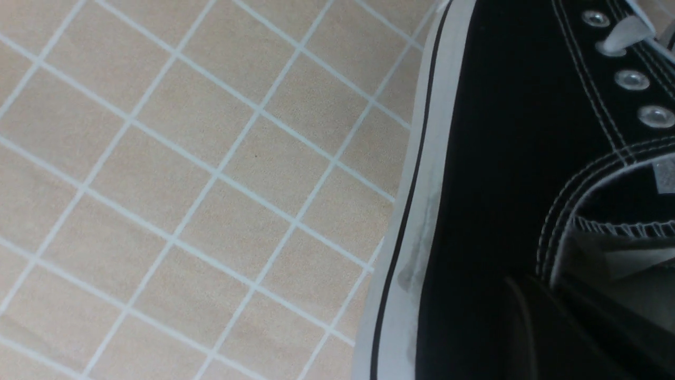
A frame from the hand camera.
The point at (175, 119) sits 0.242 m from the camera.
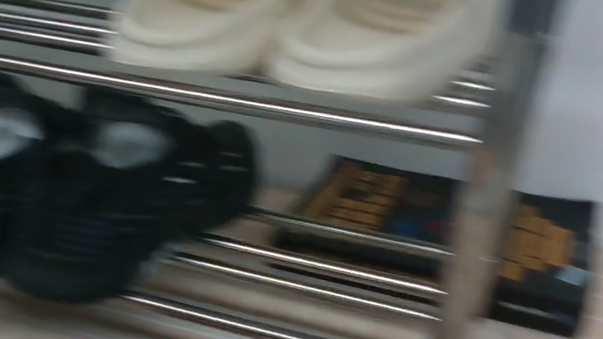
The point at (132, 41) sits 0.513 m from the camera.
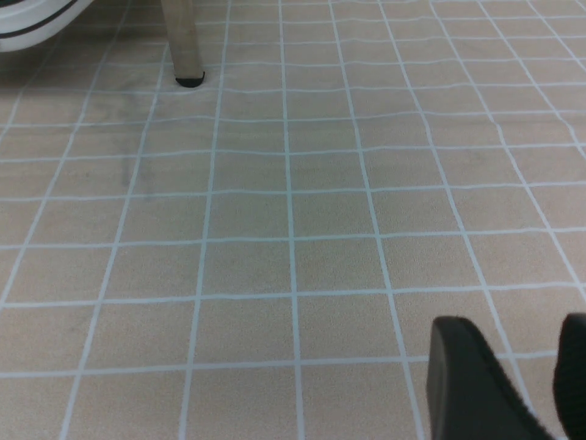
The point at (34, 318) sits 0.267 m from the camera.
